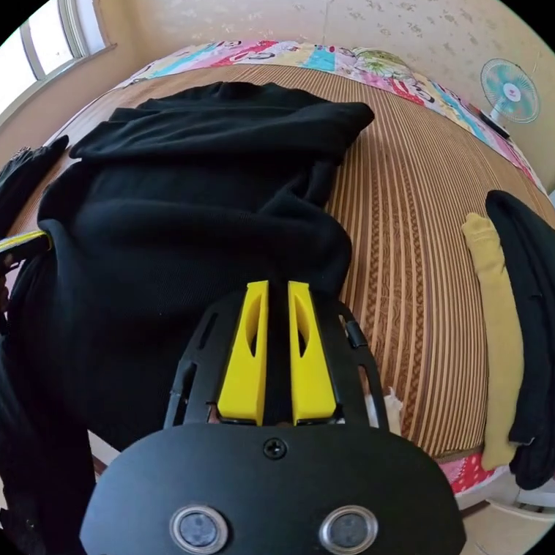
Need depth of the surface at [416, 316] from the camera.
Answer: 22.4 cm
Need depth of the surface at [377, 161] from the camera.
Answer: 34.2 cm
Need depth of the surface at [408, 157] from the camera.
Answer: 35.3 cm
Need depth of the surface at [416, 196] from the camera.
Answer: 30.5 cm
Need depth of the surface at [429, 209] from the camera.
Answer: 29.2 cm
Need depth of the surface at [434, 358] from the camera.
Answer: 19.9 cm
